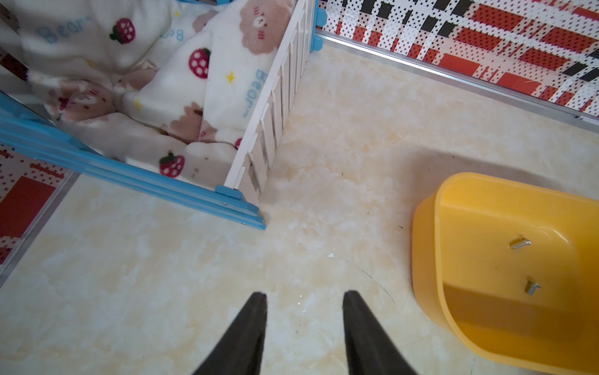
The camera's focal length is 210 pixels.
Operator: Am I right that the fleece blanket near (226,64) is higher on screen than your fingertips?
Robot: Yes.
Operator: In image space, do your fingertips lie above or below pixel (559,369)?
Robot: Above.
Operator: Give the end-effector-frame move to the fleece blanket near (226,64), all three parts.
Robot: 3.4 in left, 3.7 in up, 8.0 in forward.
